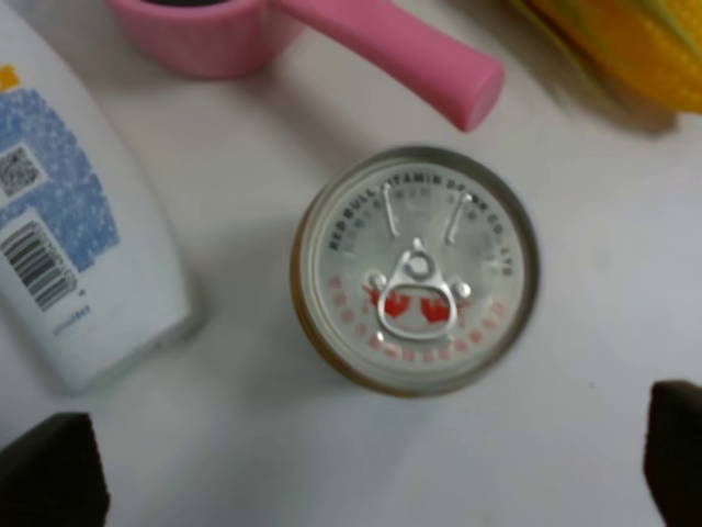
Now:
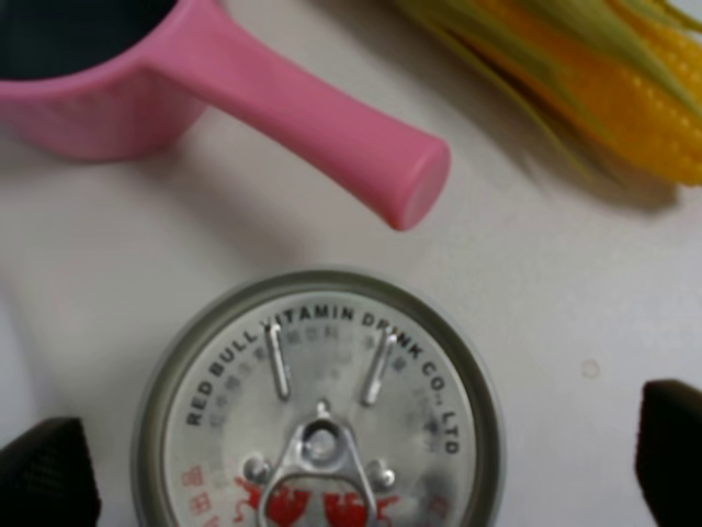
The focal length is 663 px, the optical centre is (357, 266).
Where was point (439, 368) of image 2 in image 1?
[499, 219]
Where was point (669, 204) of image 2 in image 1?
[670, 129]
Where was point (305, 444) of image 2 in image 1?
[408, 265]
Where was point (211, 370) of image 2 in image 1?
[344, 214]
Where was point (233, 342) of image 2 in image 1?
[359, 195]
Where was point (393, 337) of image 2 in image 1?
[468, 197]
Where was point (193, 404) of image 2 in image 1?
[333, 235]
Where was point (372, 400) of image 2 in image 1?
[452, 238]
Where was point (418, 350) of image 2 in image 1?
[485, 206]
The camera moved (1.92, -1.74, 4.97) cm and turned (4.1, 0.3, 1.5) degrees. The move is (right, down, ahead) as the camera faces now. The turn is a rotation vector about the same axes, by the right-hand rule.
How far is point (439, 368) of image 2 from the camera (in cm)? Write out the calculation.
Same point in image 1: (499, 219)
Lens distortion: small
Corrected for the turn = (499, 219) rotated by (-4.1, -0.3, -1.5) degrees = (494, 263)
Parallax in y = 263 − 368 = -105 px
Pixels from centre = 263 − 266 = -3 px
Depth = (focal length × move down − pixels from centre × move ahead) / parallax = (663 × (-1.74) − (-3) × 4.97) / (-105) = (-1153.62 − (-14.91)) / (-105) = -1138.71 / (-105) = 10.8 cm
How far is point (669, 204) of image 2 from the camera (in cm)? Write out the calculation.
Same point in image 1: (670, 129)
Lens distortion: small
Corrected for the turn = (670, 129) rotated by (-4.1, -0.3, -1.5) degrees = (659, 170)
Parallax in y = 170 − 204 = -34 px
Pixels from centre = 170 − 266 = -96 px
Depth = (focal length × move down − pixels from centre × move ahead) / parallax = (663 × (-1.74) − (-96) × 4.97) / (-34) = (-1153.62 − (-477.12)) / (-34) = -676.5 / (-34) = 19.9 cm
